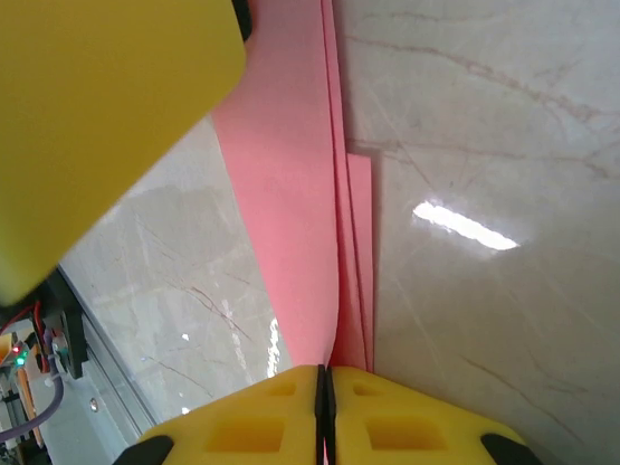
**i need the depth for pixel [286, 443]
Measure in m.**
0.062m

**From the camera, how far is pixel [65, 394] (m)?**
0.418m

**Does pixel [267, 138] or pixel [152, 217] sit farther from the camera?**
pixel [152, 217]

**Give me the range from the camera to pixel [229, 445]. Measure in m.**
0.071m

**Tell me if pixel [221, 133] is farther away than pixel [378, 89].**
yes

